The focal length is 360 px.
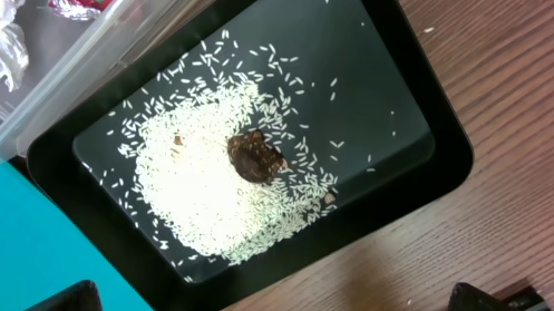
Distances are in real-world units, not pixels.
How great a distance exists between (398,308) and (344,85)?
21.2 cm

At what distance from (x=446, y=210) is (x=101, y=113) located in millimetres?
285

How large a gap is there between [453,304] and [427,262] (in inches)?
9.55

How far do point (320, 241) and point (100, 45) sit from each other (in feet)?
0.678

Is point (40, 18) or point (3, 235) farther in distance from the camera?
point (3, 235)

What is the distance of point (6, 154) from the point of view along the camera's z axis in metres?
0.234

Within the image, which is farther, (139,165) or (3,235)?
(3,235)

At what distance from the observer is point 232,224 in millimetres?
304

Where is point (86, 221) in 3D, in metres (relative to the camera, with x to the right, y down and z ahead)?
(-0.151, 0.052, 0.281)

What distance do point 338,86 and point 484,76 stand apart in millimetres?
104

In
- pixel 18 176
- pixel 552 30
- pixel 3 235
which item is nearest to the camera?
pixel 552 30

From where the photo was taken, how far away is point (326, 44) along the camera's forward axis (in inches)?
10.10

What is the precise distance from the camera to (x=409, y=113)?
26.9 cm

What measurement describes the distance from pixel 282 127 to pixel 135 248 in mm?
164

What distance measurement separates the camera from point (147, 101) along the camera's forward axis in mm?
275

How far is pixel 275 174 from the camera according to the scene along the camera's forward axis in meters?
0.287

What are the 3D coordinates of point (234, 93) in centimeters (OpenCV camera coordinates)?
(-3.1, -4.6, 26.9)

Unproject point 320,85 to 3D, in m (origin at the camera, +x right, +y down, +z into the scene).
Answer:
(0.031, -0.051, 0.265)

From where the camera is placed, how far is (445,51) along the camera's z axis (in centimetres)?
25.7

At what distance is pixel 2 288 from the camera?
0.338 m

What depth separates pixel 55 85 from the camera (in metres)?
0.174

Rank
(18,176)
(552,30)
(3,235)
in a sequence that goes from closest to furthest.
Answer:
(552,30), (18,176), (3,235)
